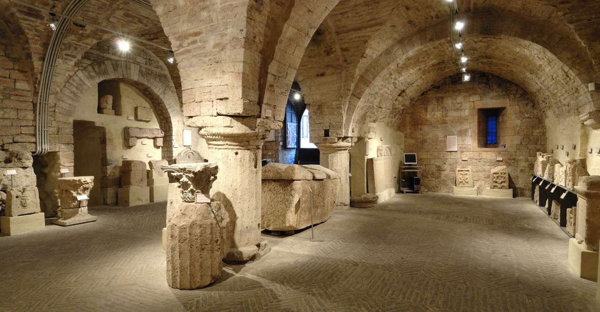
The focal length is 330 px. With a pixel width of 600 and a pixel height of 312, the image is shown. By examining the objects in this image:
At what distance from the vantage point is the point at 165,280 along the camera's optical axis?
3709 millimetres

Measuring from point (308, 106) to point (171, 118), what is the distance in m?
4.77

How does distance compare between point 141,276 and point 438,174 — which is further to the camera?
point 438,174

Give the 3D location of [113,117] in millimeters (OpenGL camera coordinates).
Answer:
(-5413, 1125, -9531)

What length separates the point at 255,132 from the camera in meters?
4.29

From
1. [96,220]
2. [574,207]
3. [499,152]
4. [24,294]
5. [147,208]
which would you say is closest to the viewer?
[24,294]

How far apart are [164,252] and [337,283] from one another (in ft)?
8.64

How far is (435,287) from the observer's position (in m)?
3.59

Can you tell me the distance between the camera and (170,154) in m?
10.6

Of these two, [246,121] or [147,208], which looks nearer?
[246,121]

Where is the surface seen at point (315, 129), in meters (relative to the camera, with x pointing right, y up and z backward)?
(0.39, 0.69, -8.46)

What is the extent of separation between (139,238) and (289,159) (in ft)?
37.6

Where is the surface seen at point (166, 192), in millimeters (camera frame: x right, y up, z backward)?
(-4169, -1134, -10273)

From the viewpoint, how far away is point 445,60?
9.21m

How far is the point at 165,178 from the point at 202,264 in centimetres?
750

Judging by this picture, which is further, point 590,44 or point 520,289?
point 590,44

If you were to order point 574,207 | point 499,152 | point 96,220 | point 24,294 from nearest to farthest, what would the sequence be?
point 24,294, point 574,207, point 96,220, point 499,152

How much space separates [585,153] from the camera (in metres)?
6.86

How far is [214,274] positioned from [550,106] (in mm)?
9819

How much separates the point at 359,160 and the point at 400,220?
2574 mm

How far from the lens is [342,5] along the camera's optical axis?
6.71 meters

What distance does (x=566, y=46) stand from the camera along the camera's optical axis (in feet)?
20.6

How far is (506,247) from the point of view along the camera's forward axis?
16.9ft
